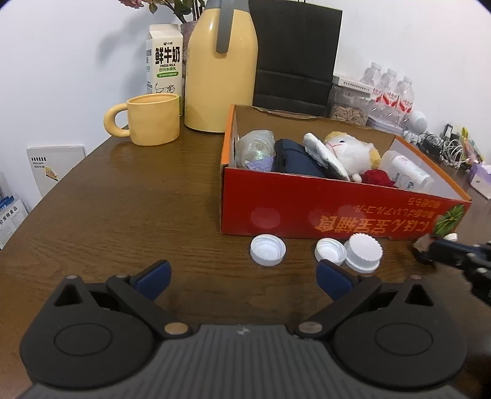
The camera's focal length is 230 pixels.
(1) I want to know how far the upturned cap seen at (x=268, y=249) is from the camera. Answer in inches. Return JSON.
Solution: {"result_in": 7.5}
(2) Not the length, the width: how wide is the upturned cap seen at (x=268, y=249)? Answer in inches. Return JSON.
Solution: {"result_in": 1.2}
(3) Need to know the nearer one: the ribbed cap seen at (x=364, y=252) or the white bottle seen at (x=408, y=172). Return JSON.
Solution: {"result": "ribbed cap"}
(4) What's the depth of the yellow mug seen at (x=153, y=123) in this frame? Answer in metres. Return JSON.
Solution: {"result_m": 0.339}
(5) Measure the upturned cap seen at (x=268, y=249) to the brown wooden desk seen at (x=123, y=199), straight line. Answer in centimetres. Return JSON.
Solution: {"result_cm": 17.3}
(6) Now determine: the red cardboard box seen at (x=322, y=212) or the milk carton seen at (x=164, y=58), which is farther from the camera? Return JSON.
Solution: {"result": "milk carton"}
